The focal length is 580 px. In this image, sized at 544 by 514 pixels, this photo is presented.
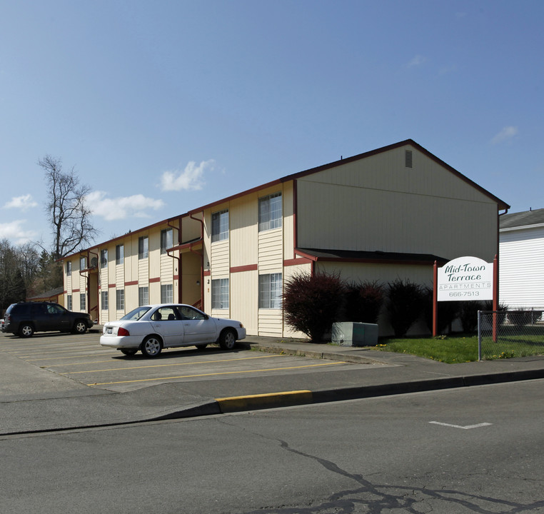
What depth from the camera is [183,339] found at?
17.1m

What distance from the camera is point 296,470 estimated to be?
5711 mm

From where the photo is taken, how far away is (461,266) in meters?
17.5

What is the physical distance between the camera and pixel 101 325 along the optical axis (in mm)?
37094

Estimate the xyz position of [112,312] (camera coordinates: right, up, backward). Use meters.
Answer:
(-11.21, -3.89, -40.78)

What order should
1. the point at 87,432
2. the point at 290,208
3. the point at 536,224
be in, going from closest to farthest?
the point at 87,432 < the point at 290,208 < the point at 536,224

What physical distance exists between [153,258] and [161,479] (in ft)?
96.1

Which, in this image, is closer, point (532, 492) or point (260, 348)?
point (532, 492)

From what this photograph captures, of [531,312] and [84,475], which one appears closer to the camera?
[84,475]

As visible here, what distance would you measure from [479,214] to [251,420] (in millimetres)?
20042

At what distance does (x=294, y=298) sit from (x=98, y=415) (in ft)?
35.9

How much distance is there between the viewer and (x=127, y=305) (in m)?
38.1

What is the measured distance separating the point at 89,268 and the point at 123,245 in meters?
6.98

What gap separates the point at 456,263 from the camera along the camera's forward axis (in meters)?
17.7

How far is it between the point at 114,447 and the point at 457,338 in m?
14.9

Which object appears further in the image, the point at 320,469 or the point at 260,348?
the point at 260,348

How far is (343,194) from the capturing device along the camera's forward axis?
21734mm

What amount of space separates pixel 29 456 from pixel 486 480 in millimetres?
4823

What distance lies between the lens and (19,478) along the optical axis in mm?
5586

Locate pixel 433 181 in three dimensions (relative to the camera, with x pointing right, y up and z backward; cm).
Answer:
(674, 314, -2419)

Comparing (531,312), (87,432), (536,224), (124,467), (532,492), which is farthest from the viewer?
(536,224)

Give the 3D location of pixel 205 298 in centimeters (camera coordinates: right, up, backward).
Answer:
(-315, -197, -2738)

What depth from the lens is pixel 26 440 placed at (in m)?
7.34
